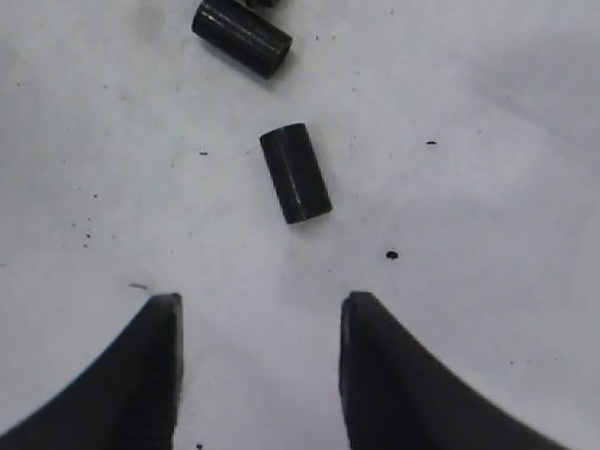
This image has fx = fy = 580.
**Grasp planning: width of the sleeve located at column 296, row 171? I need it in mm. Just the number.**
18

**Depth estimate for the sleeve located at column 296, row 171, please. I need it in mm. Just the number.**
209

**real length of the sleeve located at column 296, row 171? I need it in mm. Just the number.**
35

